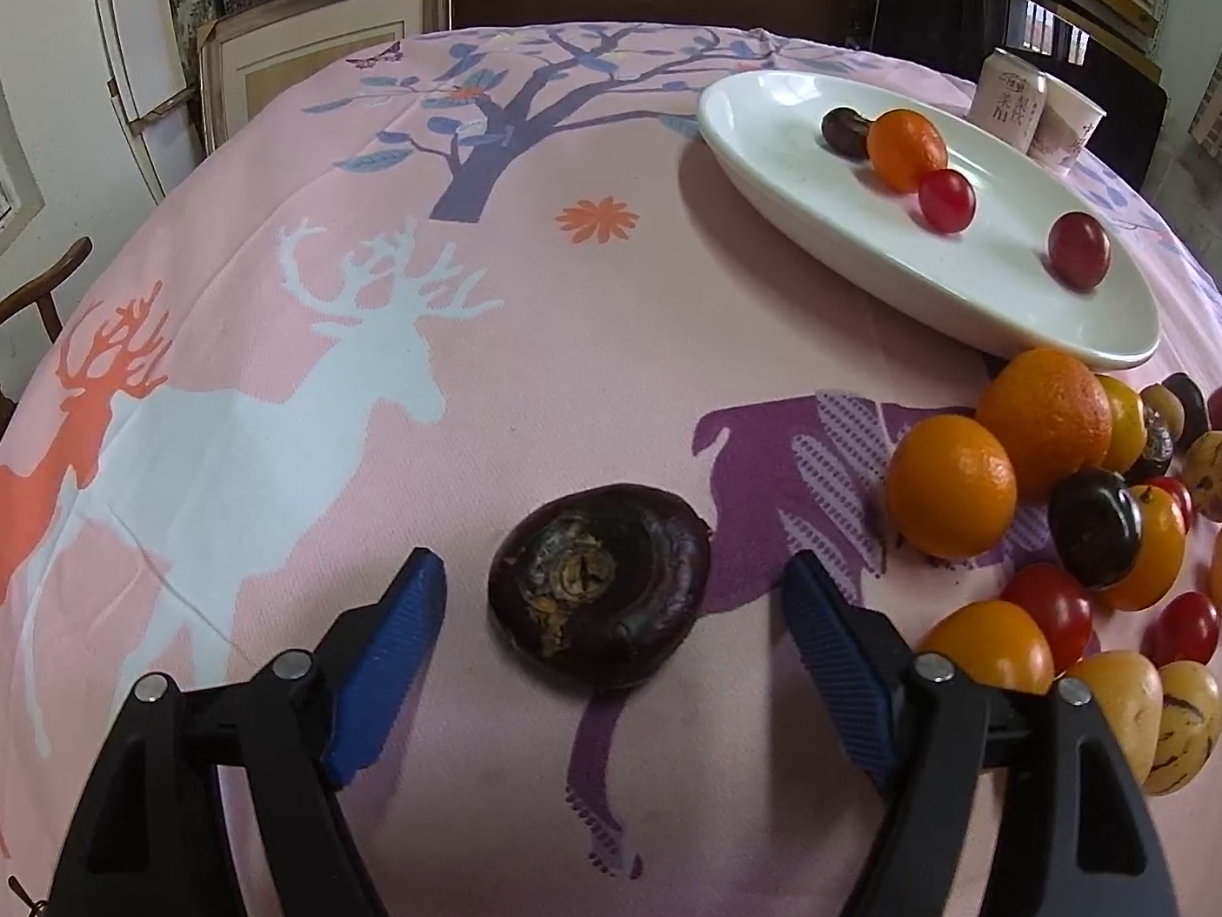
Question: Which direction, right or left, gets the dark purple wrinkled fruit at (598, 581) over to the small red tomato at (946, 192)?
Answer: right

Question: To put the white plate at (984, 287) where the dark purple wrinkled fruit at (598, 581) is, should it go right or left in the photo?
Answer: left

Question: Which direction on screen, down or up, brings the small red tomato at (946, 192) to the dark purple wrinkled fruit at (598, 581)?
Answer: down

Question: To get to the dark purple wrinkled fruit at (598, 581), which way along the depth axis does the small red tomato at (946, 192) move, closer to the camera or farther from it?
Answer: closer

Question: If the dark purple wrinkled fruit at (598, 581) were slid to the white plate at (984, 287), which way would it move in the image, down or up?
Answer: up

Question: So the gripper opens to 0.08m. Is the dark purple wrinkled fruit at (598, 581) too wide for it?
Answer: no

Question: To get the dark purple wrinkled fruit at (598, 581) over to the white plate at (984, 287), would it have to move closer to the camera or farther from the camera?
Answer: farther

